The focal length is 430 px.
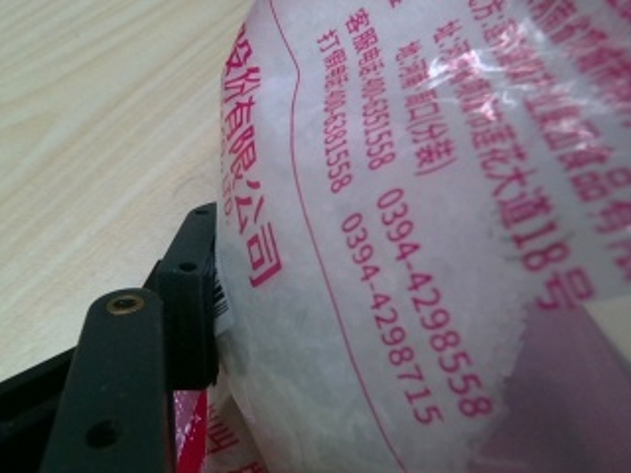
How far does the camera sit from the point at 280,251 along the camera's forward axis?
0.215ft

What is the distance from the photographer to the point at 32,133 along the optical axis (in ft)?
0.468

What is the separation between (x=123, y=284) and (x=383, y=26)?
94mm

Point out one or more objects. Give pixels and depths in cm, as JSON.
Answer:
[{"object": "bag", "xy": [419, 245], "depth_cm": 5.6}]

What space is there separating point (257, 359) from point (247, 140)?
37 millimetres

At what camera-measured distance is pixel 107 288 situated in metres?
0.117

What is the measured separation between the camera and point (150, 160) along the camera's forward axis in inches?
5.47

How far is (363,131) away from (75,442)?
53mm

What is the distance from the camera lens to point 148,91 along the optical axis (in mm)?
154

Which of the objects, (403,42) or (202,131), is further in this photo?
(202,131)

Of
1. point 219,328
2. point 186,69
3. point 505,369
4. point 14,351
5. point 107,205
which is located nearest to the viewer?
point 505,369

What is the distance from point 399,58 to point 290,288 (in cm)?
3.9

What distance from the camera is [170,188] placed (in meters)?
0.134

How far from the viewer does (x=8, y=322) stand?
0.111 m

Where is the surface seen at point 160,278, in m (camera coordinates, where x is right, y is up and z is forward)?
(-0.026, -0.007, 0.071)

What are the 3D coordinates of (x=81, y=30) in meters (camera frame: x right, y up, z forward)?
(-0.097, 0.085, 0.169)

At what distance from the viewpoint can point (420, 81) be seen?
0.064 metres

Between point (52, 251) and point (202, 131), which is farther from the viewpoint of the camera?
point (202, 131)
